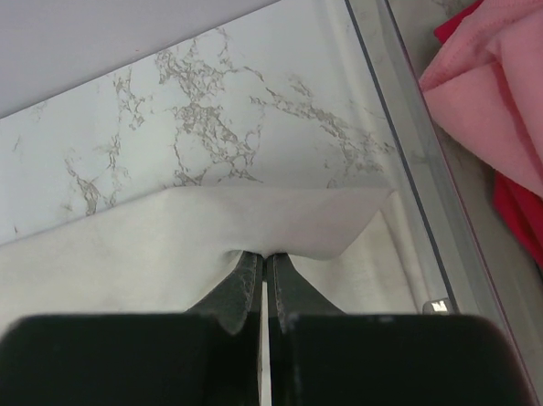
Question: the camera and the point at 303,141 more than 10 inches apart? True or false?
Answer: false

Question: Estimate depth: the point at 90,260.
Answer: About 24.5 centimeters.

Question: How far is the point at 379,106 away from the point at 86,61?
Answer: Estimated: 20.0 centimeters.

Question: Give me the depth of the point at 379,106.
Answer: Estimated at 20.7 centimeters.

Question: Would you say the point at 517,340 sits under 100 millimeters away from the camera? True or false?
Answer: false

